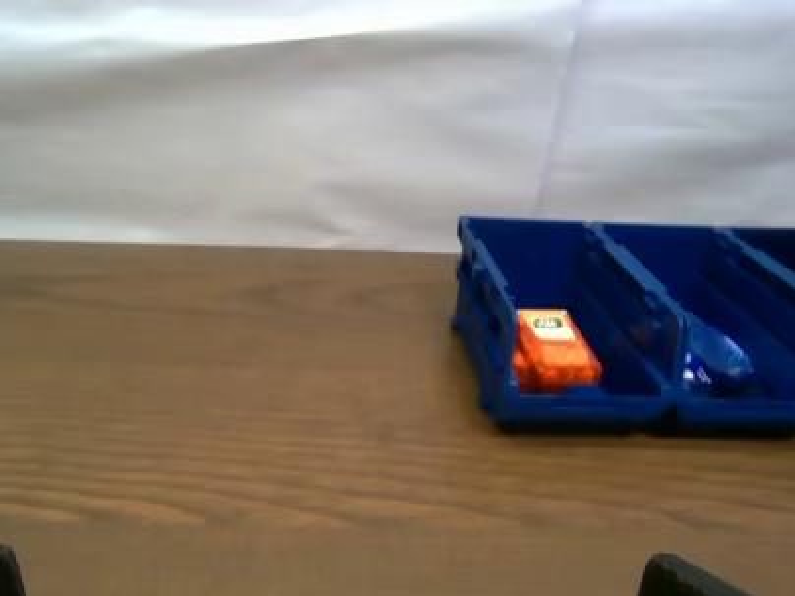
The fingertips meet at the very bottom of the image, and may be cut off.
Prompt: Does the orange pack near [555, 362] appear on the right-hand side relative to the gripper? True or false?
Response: True

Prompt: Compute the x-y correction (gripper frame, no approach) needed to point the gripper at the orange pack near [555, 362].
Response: Right: 124 millimetres; down: 98 millimetres

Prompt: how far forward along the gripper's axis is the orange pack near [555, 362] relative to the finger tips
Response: Roughly 273 millimetres

